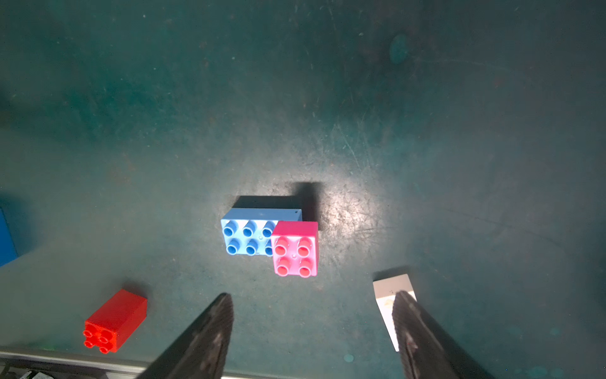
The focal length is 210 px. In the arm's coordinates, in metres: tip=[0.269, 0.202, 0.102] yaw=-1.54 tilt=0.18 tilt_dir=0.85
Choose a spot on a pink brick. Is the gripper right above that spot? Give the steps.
Pink brick: at (295, 249)
Spot straight below the gripper: (318, 233)
Offset right in the picture: about -0.015 m
Offset up in the picture: about -0.010 m
Picture right, in the arm's axes = (cos(yaw), sin(yaw)) = (cos(-1.54), sin(-1.54)) = (0.031, -1.000)
Picture up, in the arm's axes = (-sin(yaw), cos(yaw)) = (1.000, 0.031)
Move = offset right * picture right + offset up * picture up = -0.015 * (0.031, -1.000) + (-0.010) * (1.000, 0.031) = (-0.010, 0.015) m
Target = tip + move = (0.269, 0.202) + (-0.010, 0.015) = (0.259, 0.217) m
Distance to move = sqrt((-0.010)^2 + 0.015^2) = 0.018 m
Lined up (within 0.02 m)? 0.018 < 0.02, so yes
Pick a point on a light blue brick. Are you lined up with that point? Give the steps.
Light blue brick: at (248, 235)
Spot straight below the gripper: (318, 233)
Offset right in the picture: about -0.057 m
Offset up in the picture: about -0.012 m
Picture right, in the arm's axes = (cos(yaw), sin(yaw)) = (cos(-1.54), sin(-1.54)) = (0.031, -1.000)
Picture up, in the arm's axes = (-sin(yaw), cos(yaw)) = (1.000, 0.031)
Move = offset right * picture right + offset up * picture up = -0.057 * (0.031, -1.000) + (-0.012) * (1.000, 0.031) = (-0.014, 0.057) m
Target = tip + move = (0.269, 0.202) + (-0.014, 0.057) = (0.255, 0.259) m
Distance to move = sqrt((-0.014)^2 + 0.057^2) = 0.059 m
Lined up (within 0.02 m)? 0.059 >= 0.02, so no
